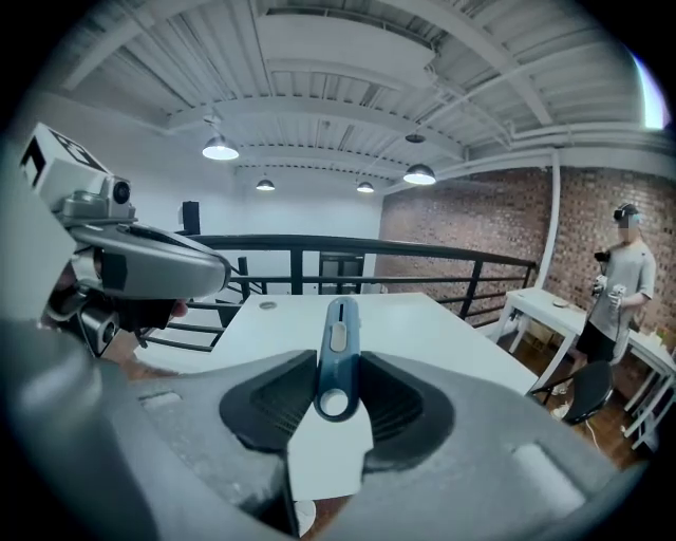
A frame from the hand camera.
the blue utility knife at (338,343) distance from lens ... 10.7 cm
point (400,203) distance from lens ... 489.3 cm
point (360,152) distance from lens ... 343.1 cm
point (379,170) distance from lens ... 421.8 cm
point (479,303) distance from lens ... 238.1 cm
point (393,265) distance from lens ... 536.6 cm
